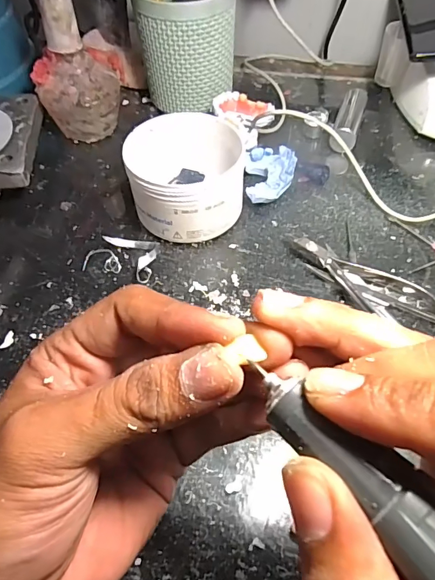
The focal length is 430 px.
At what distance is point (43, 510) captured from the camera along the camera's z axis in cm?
12.2

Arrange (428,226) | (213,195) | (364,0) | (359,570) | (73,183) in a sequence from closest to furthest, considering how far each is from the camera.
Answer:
1. (359,570)
2. (213,195)
3. (428,226)
4. (73,183)
5. (364,0)

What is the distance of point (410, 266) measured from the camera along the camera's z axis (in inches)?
13.32

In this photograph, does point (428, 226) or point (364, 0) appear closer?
point (428, 226)

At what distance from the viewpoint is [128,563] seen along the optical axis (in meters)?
0.16

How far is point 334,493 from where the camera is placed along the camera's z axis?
0.09m

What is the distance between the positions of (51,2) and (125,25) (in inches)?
5.04

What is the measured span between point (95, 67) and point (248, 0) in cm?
23.7

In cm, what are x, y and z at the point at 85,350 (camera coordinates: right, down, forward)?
(-4.8, 2.2, 15.6)

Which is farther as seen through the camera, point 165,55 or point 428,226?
point 165,55

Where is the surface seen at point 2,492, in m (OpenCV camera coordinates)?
(-0.060, 0.057, 0.119)

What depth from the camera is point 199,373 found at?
11.7 cm

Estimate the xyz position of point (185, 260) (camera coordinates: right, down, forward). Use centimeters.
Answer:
(-2.5, -2.3, 34.6)

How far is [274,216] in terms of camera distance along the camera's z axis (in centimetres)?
37.6

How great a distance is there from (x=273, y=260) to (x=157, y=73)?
9.31 inches

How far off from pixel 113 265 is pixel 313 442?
10.49 inches

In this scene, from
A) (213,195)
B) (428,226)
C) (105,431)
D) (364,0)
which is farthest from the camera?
(364,0)

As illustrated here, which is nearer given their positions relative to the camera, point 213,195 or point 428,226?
point 213,195

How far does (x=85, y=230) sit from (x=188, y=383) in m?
0.28

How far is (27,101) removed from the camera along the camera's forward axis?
1.380ft

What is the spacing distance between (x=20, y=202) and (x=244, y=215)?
198 millimetres

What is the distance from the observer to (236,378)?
0.380 ft

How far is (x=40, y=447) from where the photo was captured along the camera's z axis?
0.12m
